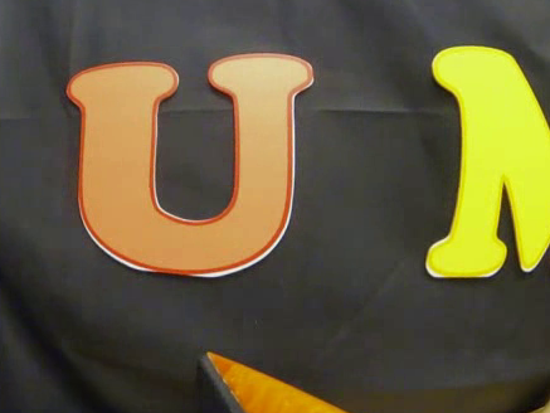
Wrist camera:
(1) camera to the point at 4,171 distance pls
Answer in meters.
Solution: ~0.43 meters
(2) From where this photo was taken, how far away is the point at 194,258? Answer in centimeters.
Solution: ~43 centimeters
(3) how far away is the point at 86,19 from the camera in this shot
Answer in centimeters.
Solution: ~44 centimeters
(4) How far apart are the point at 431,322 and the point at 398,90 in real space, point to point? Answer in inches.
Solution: ~11 inches
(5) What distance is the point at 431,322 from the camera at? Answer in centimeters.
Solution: ~43 centimeters
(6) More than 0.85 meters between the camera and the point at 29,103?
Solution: no
